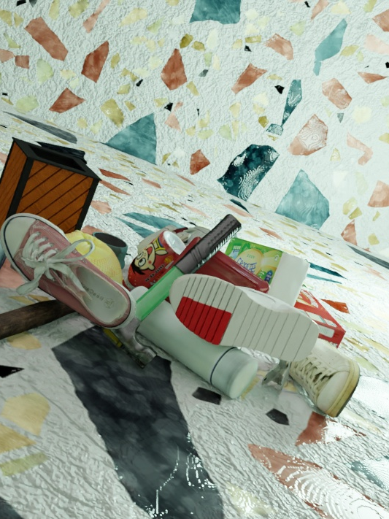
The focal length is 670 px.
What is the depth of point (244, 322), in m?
0.942
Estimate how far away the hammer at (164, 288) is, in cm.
102.2
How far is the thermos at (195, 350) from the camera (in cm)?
101.2
